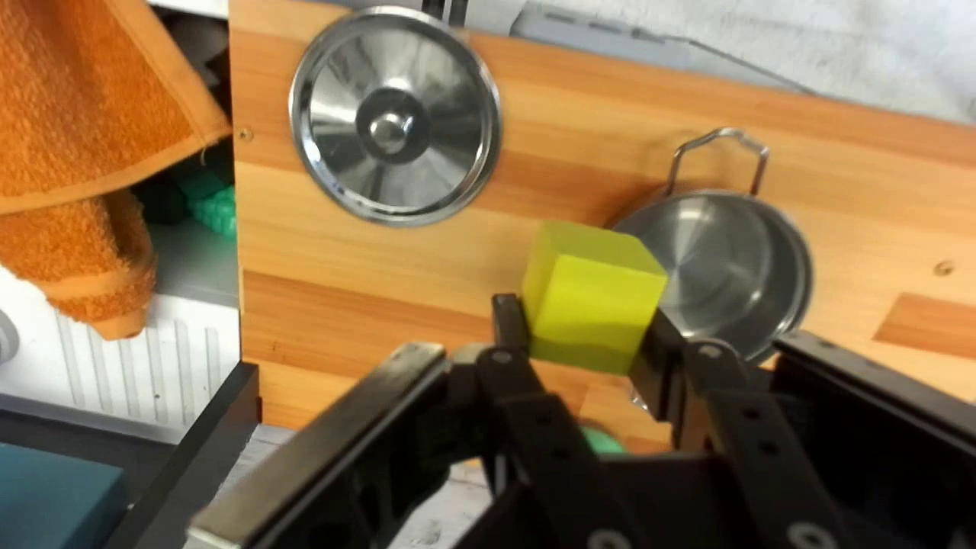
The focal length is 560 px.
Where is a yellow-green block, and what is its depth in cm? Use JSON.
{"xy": [595, 283], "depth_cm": 14.3}
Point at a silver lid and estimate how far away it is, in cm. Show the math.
Pixel: (394, 111)
Opposite edges: (315, 38), (474, 196)
Span in pixels = √((474 - 315)² + (196 - 38)²) = 224 px
Real span ≈ 10.0 cm
Depth = focal length × real span / span in pixels = 560 × 10.0 / 224 = 25.0 cm
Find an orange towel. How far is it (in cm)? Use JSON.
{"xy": [110, 111], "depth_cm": 27.8}
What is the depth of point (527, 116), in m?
0.256
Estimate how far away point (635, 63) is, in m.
0.244
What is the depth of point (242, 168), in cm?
28.3
